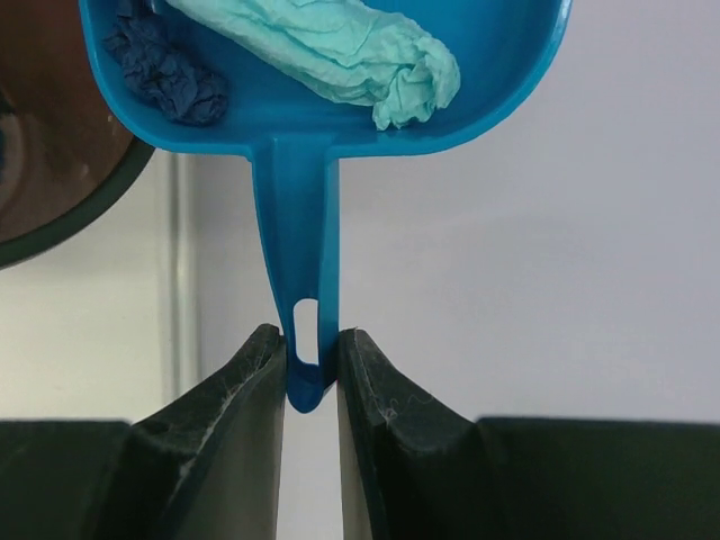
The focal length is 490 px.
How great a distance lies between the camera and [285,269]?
0.426 ft

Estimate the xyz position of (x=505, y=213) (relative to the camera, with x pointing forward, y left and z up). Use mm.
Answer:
(303, -87, 34)

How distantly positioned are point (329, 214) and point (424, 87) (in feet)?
0.13

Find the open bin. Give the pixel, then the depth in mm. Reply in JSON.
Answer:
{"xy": [16, 243], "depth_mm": 156}

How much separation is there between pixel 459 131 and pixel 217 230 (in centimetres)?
37.1

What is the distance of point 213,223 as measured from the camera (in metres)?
0.45

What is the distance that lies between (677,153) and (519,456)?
297 millimetres

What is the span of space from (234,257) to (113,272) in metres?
0.11

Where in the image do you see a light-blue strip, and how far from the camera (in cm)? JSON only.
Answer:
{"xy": [342, 51], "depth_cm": 11.8}

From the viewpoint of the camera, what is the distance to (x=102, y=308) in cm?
40.4

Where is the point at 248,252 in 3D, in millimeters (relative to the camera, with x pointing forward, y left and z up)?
(428, 100, 15)

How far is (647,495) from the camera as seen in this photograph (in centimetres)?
3.2

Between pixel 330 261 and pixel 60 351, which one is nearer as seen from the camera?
pixel 330 261

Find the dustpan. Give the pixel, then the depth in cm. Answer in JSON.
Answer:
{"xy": [304, 129], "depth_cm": 12.3}

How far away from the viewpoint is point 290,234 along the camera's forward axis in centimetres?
12.6

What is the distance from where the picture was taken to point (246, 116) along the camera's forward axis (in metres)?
0.13

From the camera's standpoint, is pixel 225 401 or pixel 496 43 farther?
pixel 496 43

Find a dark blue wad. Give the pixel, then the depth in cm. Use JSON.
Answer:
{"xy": [164, 71], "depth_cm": 12.3}

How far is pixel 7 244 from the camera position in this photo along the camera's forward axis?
0.15 metres

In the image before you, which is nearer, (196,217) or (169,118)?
(169,118)

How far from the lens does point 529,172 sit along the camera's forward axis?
0.30m
